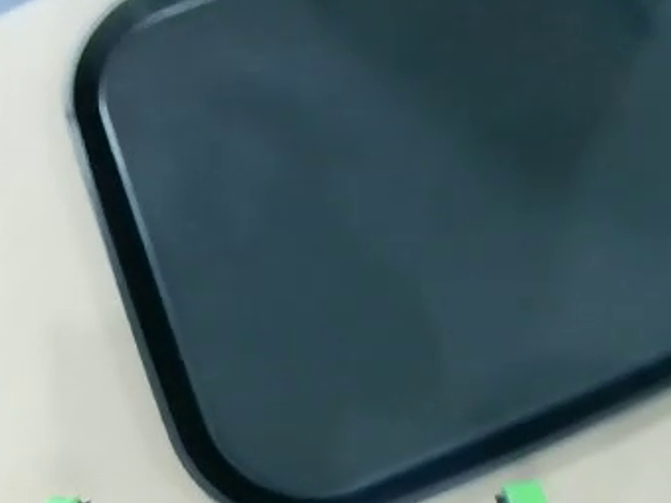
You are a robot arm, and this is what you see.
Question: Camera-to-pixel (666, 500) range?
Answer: 27.2 centimeters

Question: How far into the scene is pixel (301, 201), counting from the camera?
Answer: 30.2 centimeters

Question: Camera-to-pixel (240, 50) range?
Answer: 32.2 centimeters

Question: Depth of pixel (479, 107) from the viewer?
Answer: 31.5 centimeters

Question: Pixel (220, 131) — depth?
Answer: 31.1 centimeters

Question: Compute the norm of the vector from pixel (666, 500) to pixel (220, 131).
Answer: 25.2 centimeters

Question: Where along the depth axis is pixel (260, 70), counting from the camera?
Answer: 31.9 centimeters

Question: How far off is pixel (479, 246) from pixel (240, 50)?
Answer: 14.0 centimeters

